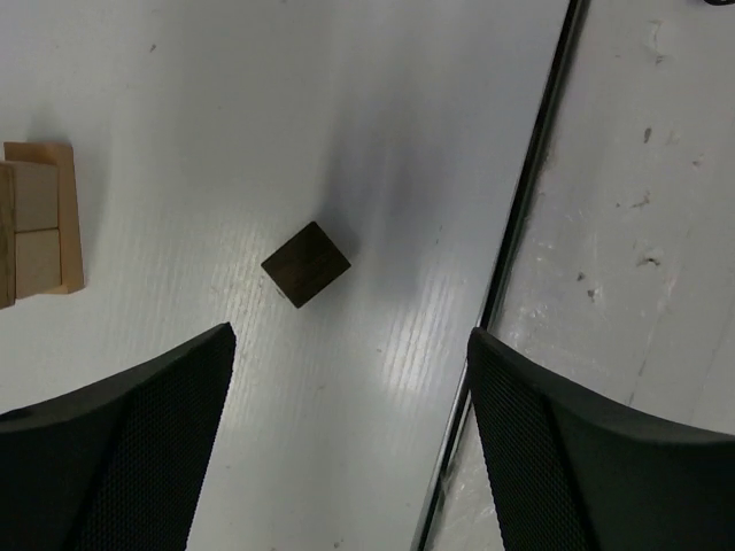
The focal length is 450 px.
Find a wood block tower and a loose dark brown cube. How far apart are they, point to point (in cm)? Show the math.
Wood block tower: pixel (40, 218), depth: about 20.6 cm
Loose dark brown cube: pixel (306, 264), depth: about 22.4 cm
Gap in the image plane: about 12.3 cm
Depth gap = 22.4 - 20.6 = 1.8 cm
Total distance = sqrt(gap in the image plane^2 + depth gap^2) = sqrt(12.3^2 + 1.8^2) = 12.4 cm
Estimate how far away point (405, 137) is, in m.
0.230
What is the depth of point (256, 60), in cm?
22.1
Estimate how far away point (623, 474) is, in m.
0.057
